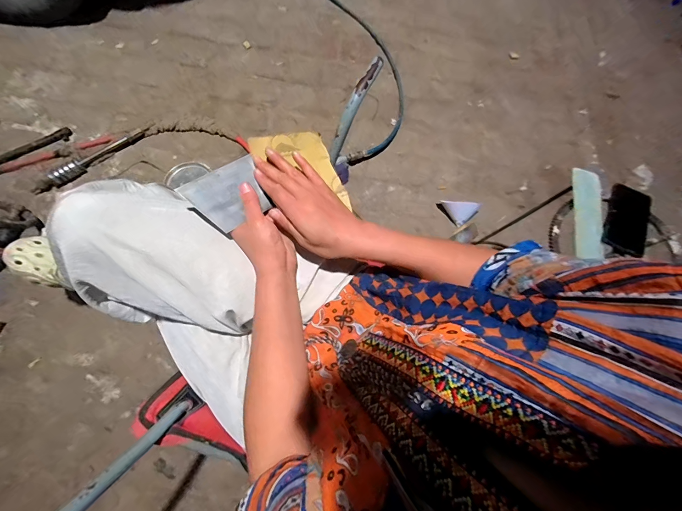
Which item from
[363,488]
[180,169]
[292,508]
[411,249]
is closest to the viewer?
[363,488]

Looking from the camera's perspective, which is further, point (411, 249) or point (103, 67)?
point (103, 67)

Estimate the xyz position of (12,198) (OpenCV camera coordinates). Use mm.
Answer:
(-1021, -176, 966)

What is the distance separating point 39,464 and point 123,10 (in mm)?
1558

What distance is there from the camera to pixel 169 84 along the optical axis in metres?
1.14

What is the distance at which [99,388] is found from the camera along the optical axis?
0.85 m

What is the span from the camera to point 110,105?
111.4 cm

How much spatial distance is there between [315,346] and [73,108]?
1318 mm

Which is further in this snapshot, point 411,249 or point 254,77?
point 254,77

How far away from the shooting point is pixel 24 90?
3.662 ft

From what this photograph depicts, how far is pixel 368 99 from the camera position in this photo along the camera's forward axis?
1112mm

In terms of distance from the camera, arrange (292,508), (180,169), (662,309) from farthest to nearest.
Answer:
(180,169) → (292,508) → (662,309)

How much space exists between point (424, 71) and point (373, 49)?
8.51 inches

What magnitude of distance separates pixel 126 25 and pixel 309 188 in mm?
1385

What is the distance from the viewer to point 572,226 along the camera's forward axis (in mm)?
581

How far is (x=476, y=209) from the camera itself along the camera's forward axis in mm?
1032

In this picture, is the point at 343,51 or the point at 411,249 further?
the point at 343,51

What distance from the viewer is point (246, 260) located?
40.1cm

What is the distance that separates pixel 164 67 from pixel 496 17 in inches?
52.99

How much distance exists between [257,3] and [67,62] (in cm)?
74.9

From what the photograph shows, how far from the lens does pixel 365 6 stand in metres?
1.32

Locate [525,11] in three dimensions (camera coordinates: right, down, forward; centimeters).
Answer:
(76.8, -101.7, 129.7)

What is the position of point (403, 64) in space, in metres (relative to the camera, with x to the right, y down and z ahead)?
(0.246, -0.756, 1.231)
